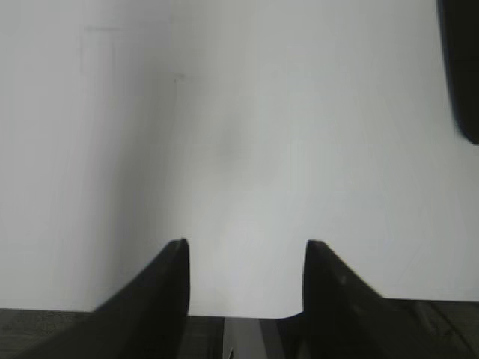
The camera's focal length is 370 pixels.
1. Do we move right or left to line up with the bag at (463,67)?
Confirmed: right.
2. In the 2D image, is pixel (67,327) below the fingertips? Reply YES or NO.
YES.
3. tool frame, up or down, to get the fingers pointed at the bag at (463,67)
Shift up.
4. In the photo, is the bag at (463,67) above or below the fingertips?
The bag at (463,67) appears above the fingertips in the photo.
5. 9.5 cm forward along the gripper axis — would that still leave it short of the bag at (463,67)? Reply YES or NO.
YES
